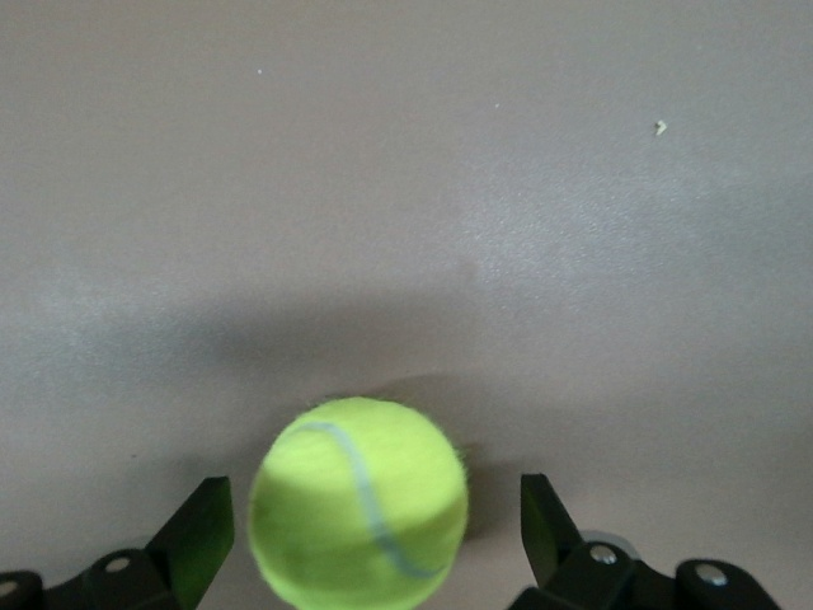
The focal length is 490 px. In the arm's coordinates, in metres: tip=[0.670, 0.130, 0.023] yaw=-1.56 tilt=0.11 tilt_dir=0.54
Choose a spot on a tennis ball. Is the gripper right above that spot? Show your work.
Tennis ball: at (360, 505)
Spot straight below the gripper: (377, 486)
Error right in the image ≈ -0.003 m
Error up in the image ≈ 0.002 m
Image right, in the arm's axes = (cos(yaw), sin(yaw)) = (cos(-1.56), sin(-1.56)) = (0.011, -1.000)
Image up, in the arm's axes = (-sin(yaw), cos(yaw)) = (1.000, 0.011)
Move = error right · image right + error up · image up = -0.003 · (0.011, -1.000) + 0.002 · (1.000, 0.011) = (0.002, 0.003) m
New position = tip + move = (0.670, 0.130) + (0.002, 0.003) = (0.672, 0.133) m
Distance to move = √(0.002² + 0.003²) = 0.004 m
Lined up (within 0.02 m)? 0.004 < 0.02, so yes
